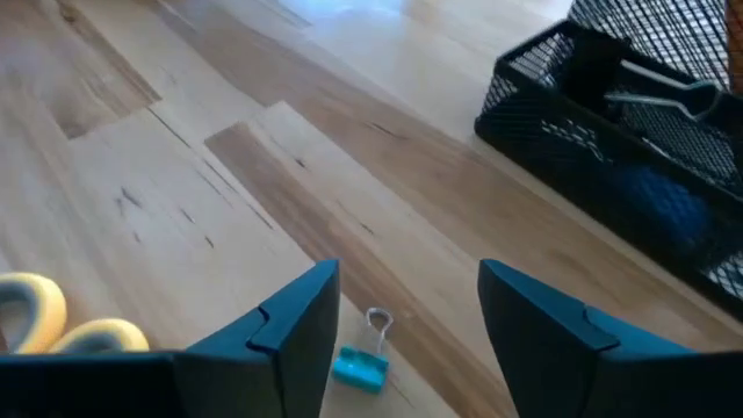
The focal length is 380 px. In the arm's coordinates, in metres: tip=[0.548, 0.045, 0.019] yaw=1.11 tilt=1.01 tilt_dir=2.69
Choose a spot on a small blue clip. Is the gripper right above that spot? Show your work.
Small blue clip: at (360, 367)
Where the gripper would land: (411, 305)
Offset right in the picture ≈ -0.017 m
Offset up in the picture ≈ -0.021 m
Picture right, in the arm's axes = (cos(yaw), sin(yaw)) = (cos(1.11), sin(1.11)) = (0.445, 0.896)
Picture up, in the arm's axes = (-sin(yaw), cos(yaw)) = (-0.896, 0.445)
Move = offset right · picture right + offset up · picture up = -0.017 · (0.445, 0.896) + (-0.021) · (-0.896, 0.445) = (0.011, -0.025) m
New position = tip + move = (0.548, 0.045) + (0.011, -0.025) = (0.559, 0.020) m
Length of the move = √(0.011² + (-0.025)²) = 0.027 m
Lined up (within 0.02 m)? 0.027 ≥ 0.02, so no
